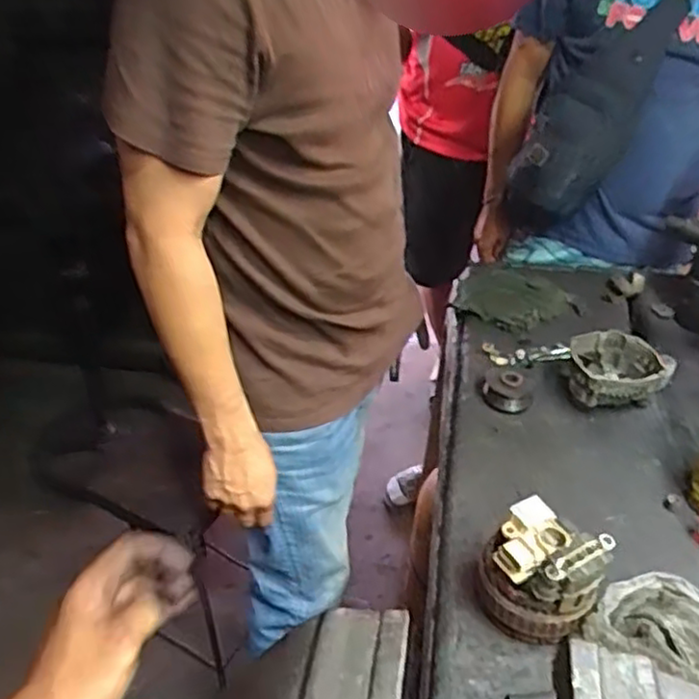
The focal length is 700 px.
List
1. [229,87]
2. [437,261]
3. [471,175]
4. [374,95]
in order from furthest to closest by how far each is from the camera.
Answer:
[437,261], [471,175], [374,95], [229,87]

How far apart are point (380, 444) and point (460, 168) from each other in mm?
923

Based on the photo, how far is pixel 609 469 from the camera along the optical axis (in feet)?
2.87

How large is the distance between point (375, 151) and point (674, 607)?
1.875 ft

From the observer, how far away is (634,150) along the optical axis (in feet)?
4.00

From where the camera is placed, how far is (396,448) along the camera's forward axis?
7.430 feet

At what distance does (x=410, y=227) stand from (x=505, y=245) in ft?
2.00

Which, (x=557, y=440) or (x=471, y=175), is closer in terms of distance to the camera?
(x=557, y=440)

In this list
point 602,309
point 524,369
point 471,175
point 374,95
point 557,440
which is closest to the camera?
point 374,95

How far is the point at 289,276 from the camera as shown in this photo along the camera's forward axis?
33.79 inches

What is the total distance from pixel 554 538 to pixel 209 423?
38.3 cm

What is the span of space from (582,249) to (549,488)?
2.225 ft

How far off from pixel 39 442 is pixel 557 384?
1.64m

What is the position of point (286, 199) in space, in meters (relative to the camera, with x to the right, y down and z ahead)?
(-0.070, -0.167, 0.781)

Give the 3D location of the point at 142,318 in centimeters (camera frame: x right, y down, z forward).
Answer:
(-61.5, -9.3, 206.8)

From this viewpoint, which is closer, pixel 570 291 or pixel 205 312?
pixel 205 312

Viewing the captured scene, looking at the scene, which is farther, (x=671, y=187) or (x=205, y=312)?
(x=671, y=187)

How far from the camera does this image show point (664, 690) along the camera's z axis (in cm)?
37.1

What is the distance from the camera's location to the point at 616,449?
0.90 metres

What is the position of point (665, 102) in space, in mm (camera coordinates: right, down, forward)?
(532, -416, 1176)

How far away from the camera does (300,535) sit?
1.02 metres

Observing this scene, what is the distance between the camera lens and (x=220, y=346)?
2.377ft

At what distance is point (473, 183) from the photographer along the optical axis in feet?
5.93
